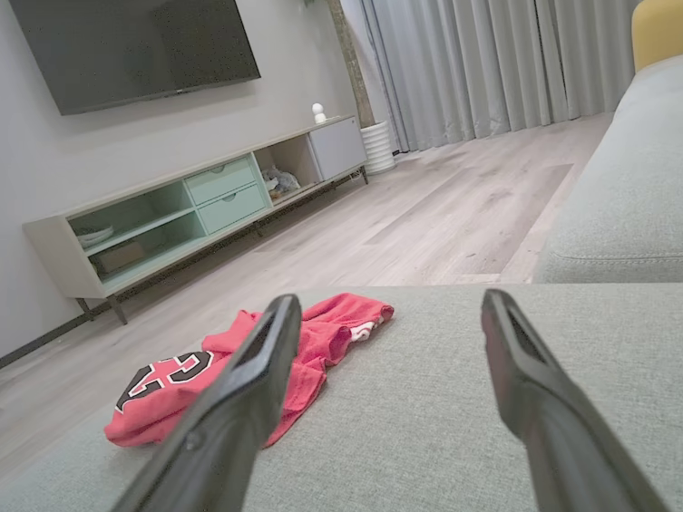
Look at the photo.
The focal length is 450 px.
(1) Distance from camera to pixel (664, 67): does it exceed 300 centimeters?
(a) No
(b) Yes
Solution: a
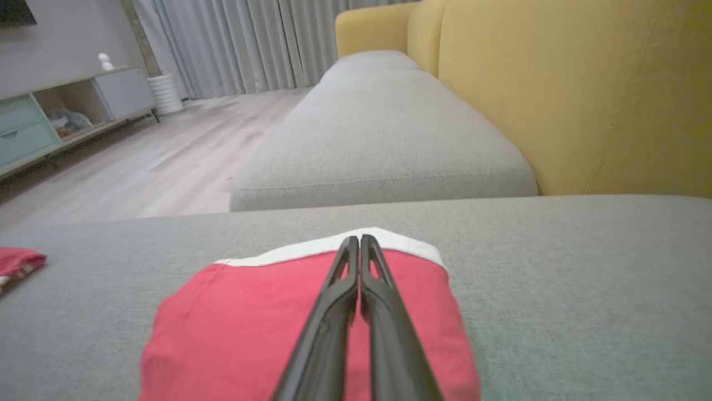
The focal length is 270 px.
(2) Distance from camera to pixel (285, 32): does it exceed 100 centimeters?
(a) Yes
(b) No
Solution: a
